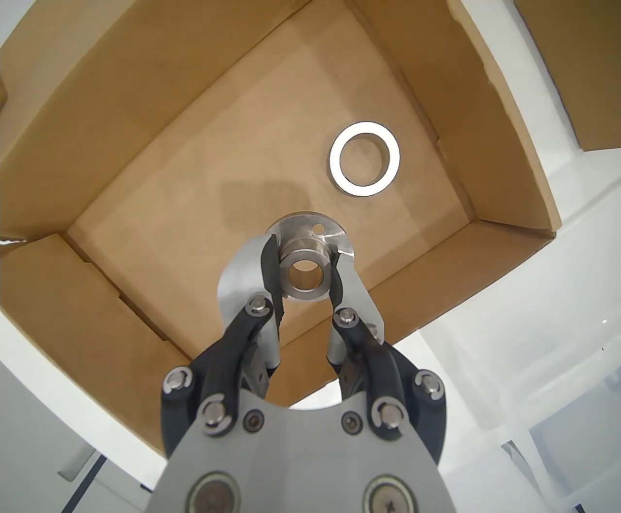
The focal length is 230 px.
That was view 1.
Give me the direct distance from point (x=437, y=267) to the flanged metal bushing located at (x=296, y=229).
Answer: 116 millimetres
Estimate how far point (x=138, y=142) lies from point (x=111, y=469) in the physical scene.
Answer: 672 millimetres
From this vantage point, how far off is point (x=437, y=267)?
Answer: 173 millimetres
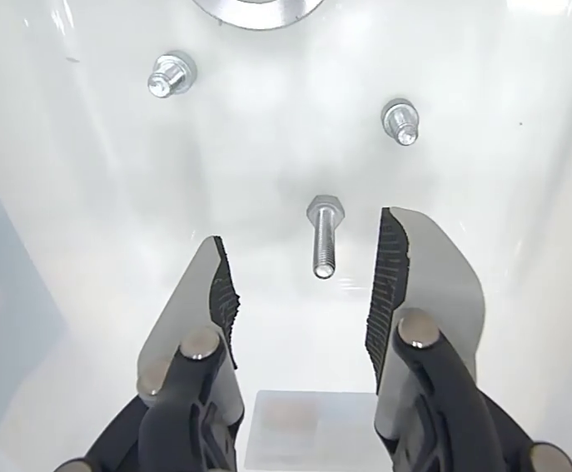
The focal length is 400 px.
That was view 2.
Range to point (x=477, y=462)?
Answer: 60 millimetres
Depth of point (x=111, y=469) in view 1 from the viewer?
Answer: 447 millimetres
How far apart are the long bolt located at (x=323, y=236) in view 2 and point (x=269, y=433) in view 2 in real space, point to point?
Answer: 74 millimetres
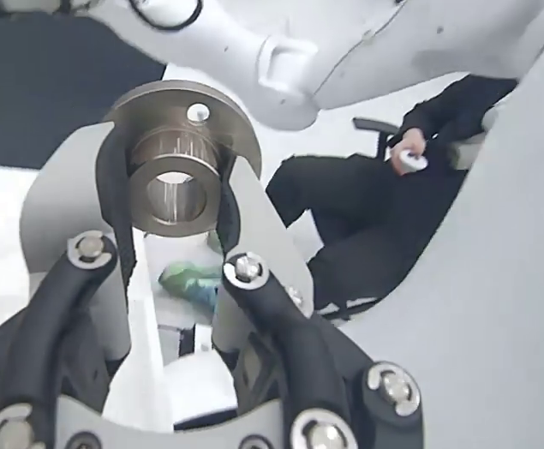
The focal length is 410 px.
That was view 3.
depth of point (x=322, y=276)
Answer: 1188 millimetres
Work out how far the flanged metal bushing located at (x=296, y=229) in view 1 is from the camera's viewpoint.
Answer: 131 millimetres
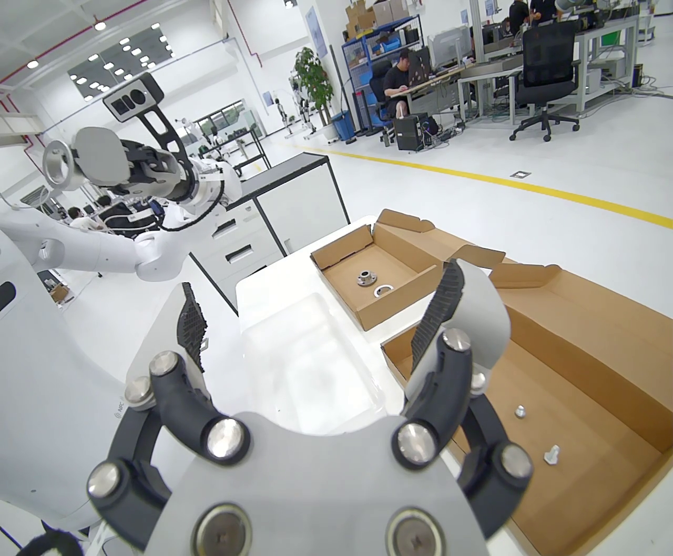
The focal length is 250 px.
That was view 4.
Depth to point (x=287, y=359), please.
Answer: 579 millimetres
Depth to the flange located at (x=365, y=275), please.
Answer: 712 millimetres
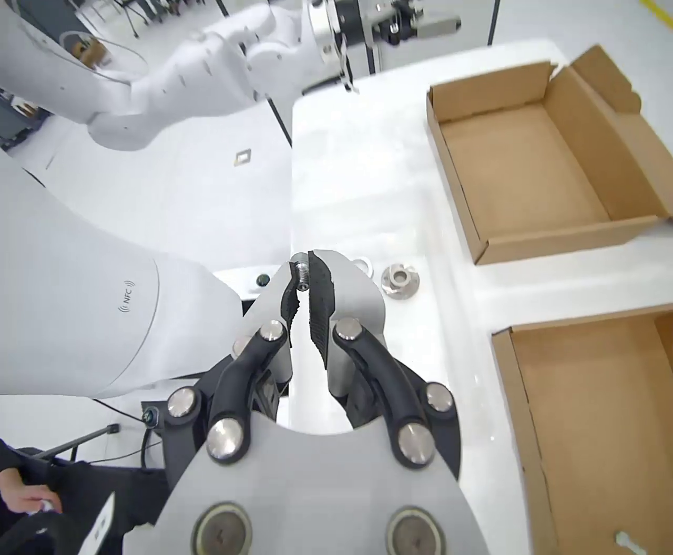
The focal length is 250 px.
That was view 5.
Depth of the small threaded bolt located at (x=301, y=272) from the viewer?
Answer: 125 millimetres
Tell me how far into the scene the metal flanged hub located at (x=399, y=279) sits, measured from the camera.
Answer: 376 millimetres
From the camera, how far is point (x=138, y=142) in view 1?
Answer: 164 millimetres
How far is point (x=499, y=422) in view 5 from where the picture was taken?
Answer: 288 millimetres
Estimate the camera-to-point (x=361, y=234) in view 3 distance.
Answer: 1260 millimetres
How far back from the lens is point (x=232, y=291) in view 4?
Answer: 1229 millimetres
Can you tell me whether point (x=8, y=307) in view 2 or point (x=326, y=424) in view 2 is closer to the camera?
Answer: Point (x=326, y=424) in view 2
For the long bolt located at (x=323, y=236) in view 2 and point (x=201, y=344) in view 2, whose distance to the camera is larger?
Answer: The long bolt located at (x=323, y=236) in view 2
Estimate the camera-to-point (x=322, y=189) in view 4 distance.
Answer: 1150 millimetres
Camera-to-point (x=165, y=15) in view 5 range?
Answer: 3207 millimetres
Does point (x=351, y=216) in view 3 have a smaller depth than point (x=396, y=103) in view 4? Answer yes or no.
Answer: Yes
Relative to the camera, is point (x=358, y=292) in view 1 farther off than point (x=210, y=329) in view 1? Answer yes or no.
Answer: No
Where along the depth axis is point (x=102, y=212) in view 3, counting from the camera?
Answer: 96 millimetres
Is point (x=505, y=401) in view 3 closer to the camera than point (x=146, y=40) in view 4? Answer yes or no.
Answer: Yes
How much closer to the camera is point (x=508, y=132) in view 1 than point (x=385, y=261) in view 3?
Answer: 1088 millimetres
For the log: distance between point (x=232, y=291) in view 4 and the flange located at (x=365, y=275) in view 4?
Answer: 764 millimetres
